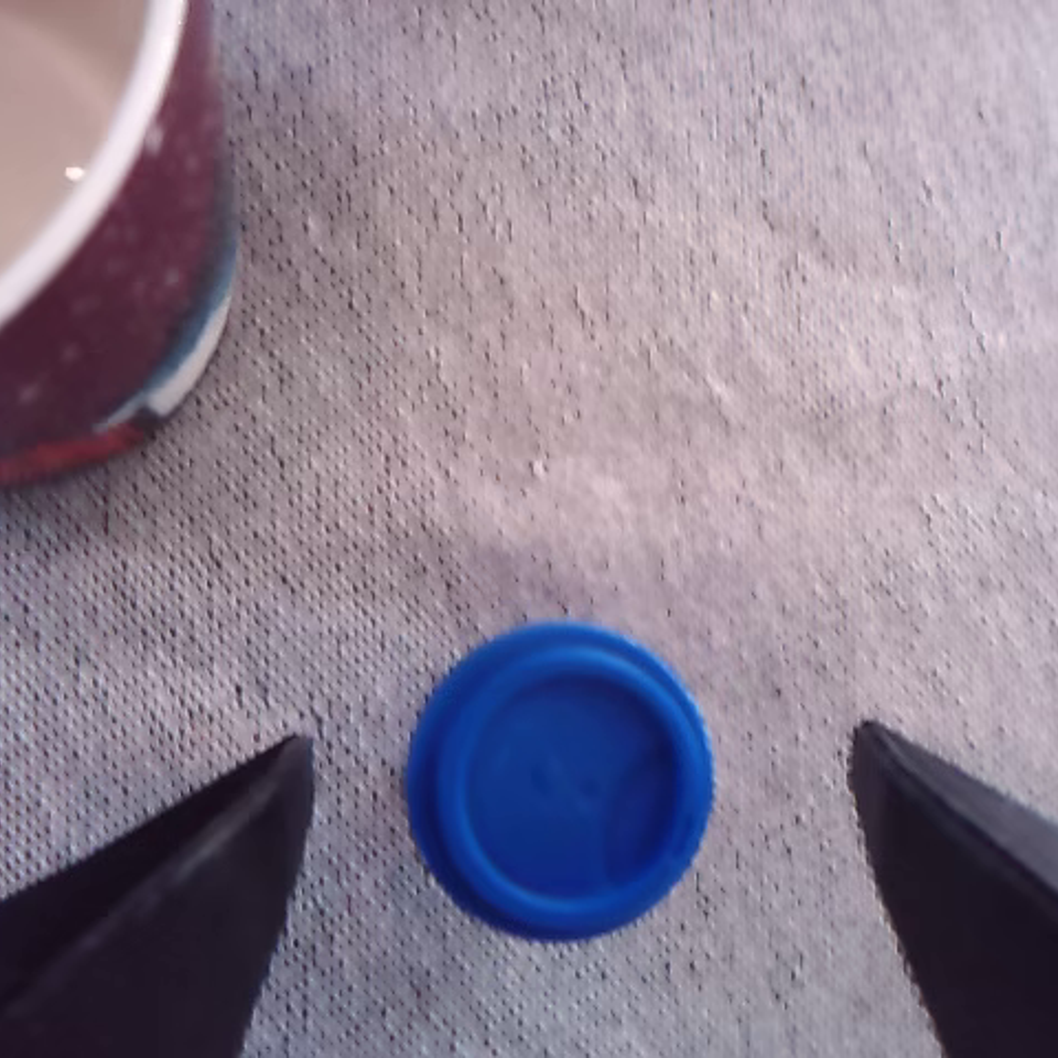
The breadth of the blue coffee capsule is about 3.6 cm.
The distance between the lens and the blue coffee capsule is 11.5 cm.
